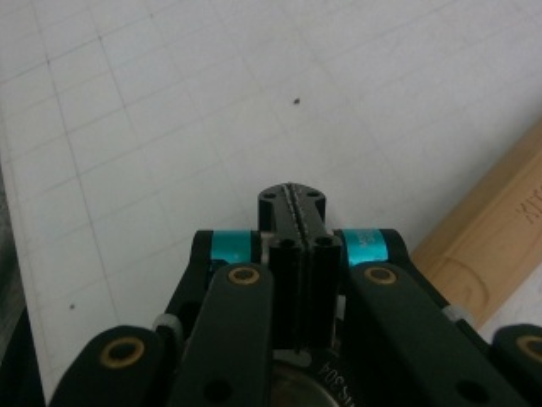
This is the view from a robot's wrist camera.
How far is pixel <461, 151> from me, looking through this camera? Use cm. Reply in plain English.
Close to 11.6 cm.
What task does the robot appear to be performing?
No specific task is evident, as the gripper is closed and does not appear to be holding anything.
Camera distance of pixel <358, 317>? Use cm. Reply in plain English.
Close to 6.5 cm.
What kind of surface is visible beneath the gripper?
A white surface with faint grid lines.
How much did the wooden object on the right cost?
The price of the wooden object cannot be determined from the photo.
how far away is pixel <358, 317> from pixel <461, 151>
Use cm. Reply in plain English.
Roughly 7.6 cm in a straight line.
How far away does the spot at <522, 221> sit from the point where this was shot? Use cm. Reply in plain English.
Maybe 9.8 cm.
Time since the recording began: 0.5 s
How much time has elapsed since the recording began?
According to the information provided, 0.5 s has elapsed since the recording began.
